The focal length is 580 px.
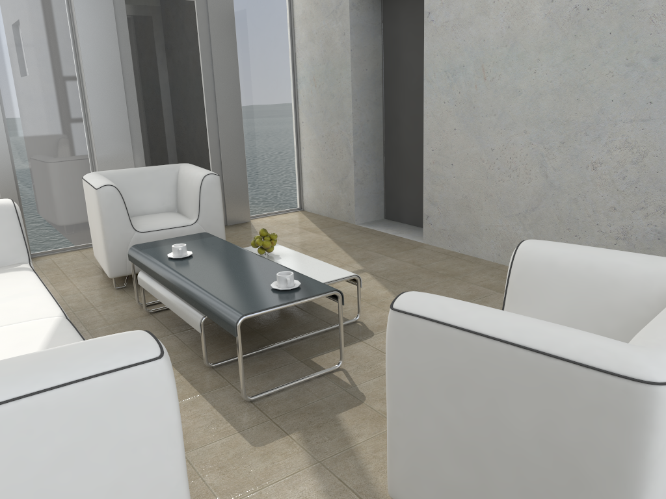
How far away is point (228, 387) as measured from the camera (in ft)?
8.21

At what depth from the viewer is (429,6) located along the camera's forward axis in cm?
414

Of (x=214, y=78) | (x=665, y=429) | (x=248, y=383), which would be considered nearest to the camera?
(x=665, y=429)

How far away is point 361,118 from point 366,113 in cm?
7

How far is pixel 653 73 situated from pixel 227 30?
3.53m

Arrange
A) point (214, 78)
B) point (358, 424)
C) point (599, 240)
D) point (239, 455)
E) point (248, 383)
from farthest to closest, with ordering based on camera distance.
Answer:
point (214, 78) > point (599, 240) > point (248, 383) > point (358, 424) > point (239, 455)

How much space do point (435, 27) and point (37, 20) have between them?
9.82ft

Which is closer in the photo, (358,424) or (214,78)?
(358,424)

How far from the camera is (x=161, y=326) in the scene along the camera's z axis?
126 inches

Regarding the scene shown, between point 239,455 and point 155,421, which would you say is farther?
point 239,455

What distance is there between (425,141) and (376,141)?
96 centimetres

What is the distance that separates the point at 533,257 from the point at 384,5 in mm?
3770

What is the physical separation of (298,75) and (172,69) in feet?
4.21

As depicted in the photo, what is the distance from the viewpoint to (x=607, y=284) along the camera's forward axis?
1.75 meters

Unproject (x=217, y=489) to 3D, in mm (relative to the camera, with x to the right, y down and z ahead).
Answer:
(-373, 776, 1864)

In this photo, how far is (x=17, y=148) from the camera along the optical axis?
4476mm

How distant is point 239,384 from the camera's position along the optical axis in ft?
8.29

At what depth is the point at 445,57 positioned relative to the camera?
410 centimetres

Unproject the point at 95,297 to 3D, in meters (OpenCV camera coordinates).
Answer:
(-1.52, 0.31, 3.69)

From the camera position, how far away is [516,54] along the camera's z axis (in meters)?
3.63

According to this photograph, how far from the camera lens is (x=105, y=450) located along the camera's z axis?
4.07 ft

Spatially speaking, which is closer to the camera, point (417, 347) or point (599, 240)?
point (417, 347)

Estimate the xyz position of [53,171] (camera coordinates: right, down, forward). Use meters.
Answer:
(-2.25, -0.63, 4.66)
